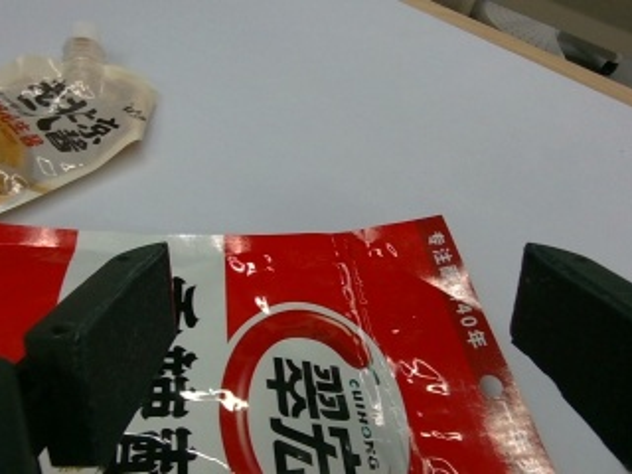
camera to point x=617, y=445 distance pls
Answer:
Around 74 millimeters
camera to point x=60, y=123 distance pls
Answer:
Around 205 millimeters
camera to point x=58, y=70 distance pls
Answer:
Around 232 millimeters
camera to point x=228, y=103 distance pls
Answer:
Around 253 millimeters
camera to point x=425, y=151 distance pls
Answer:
Around 255 millimeters
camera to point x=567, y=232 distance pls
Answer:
Around 231 millimeters
